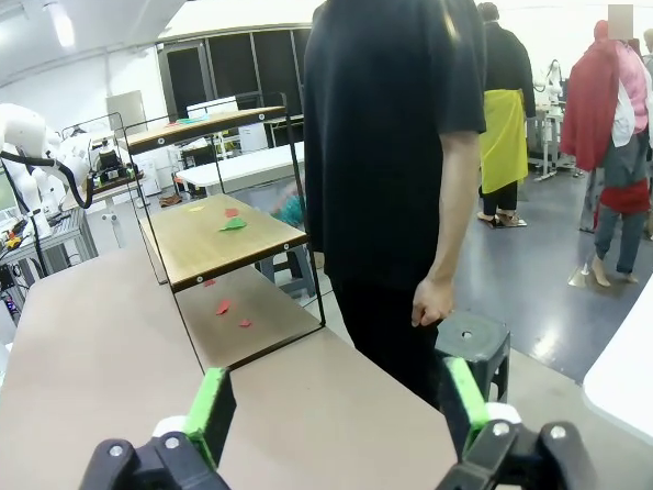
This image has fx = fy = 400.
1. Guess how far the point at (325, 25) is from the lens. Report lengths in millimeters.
approx. 683 millimeters
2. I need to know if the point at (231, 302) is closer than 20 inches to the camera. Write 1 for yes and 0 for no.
0
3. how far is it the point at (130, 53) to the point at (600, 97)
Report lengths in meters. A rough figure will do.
approx. 5.98 meters
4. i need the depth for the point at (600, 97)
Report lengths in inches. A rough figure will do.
approx. 61 inches
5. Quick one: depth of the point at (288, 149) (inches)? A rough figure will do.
approx. 97 inches
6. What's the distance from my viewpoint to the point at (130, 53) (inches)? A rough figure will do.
approx. 197 inches
